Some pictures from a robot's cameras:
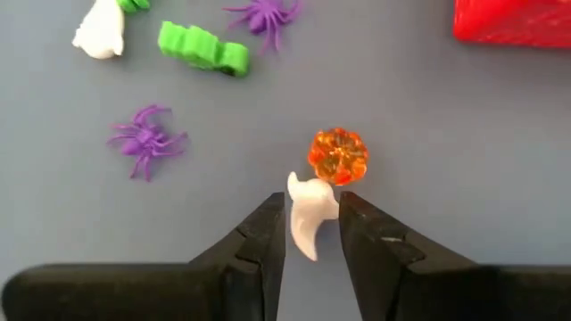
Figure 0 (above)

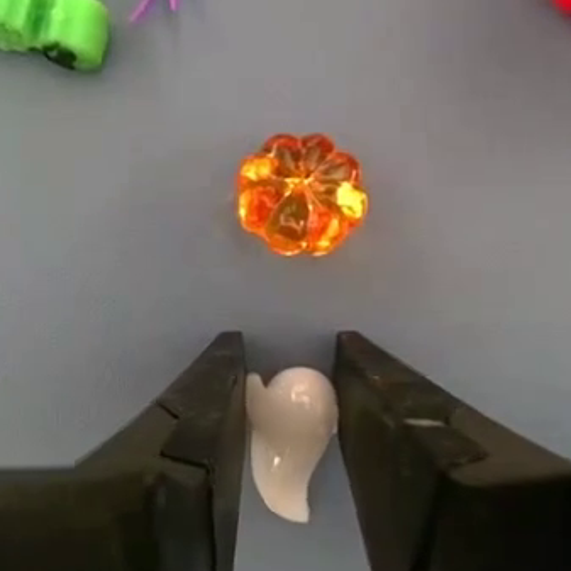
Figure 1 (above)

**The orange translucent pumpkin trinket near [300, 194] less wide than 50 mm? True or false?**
True

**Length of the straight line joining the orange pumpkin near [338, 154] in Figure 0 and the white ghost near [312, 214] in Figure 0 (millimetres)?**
27

